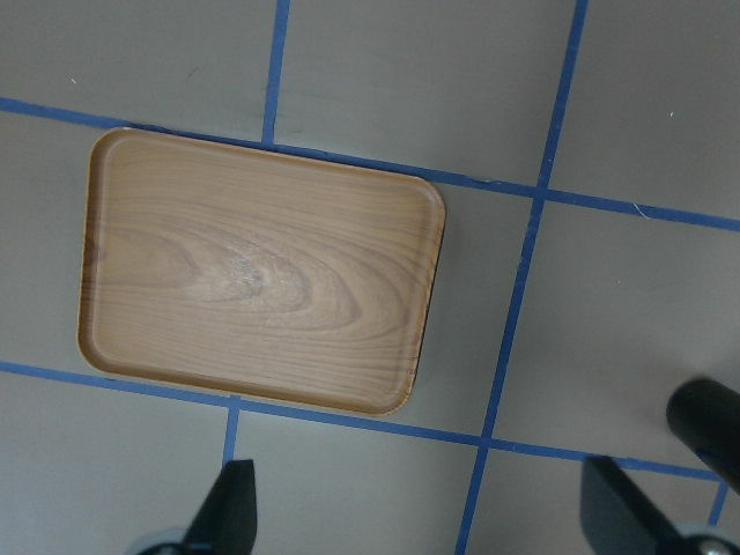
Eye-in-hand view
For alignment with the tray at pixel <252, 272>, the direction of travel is left.
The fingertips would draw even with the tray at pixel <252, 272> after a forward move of 33.0 cm.
